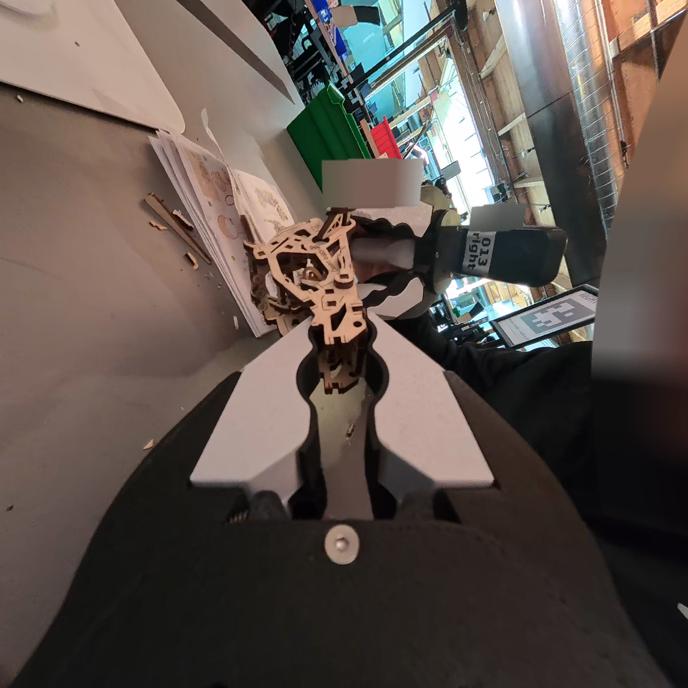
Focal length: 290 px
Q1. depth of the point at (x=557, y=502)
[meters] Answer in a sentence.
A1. The point at (x=557, y=502) sits 0.059 meters from the camera.

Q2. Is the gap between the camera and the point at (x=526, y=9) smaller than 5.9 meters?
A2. yes

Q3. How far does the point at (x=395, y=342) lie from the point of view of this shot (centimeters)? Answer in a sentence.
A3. In this image, the depth of the point at (x=395, y=342) is roughly 10.8 centimeters.

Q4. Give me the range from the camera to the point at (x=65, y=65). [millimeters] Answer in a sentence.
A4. Along the camera's viewing axis, the point at (x=65, y=65) is 167 millimeters out.

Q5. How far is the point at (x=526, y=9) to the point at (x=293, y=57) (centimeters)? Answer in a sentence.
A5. The actual distance between the point at (x=526, y=9) and the point at (x=293, y=57) is close to 256.7 centimeters.

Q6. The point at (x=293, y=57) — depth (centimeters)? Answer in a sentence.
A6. From the viewpoint of this photo, the point at (x=293, y=57) is 351.5 centimeters away.

